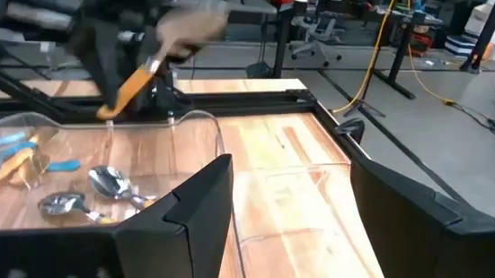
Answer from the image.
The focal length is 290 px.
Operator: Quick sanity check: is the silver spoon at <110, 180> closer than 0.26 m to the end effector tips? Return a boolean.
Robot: False
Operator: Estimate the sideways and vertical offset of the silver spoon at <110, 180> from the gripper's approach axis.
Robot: 0.235 m left, 0.168 m down
